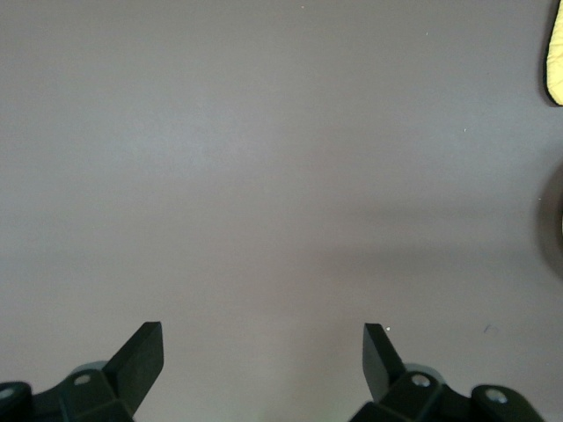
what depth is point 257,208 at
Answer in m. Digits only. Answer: 0.637
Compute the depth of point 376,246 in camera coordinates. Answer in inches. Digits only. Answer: 25.2
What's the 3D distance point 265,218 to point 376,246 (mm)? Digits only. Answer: 216
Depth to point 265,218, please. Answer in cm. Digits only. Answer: 63.9
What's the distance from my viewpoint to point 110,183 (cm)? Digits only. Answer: 64.1
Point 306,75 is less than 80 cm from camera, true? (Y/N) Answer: Y
